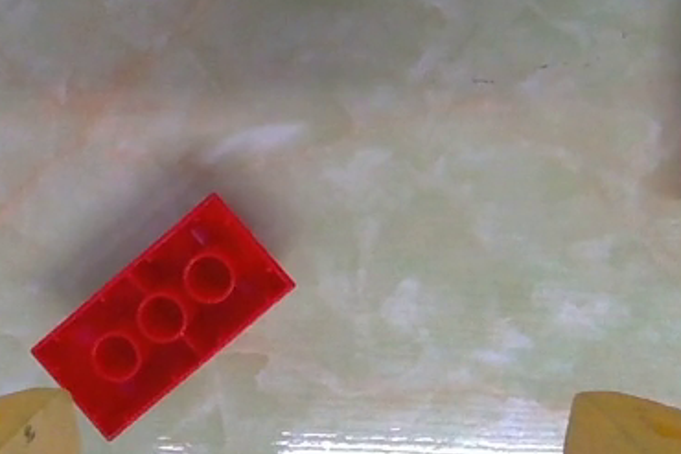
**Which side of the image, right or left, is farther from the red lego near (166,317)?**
right

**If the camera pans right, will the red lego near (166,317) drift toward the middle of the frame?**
no

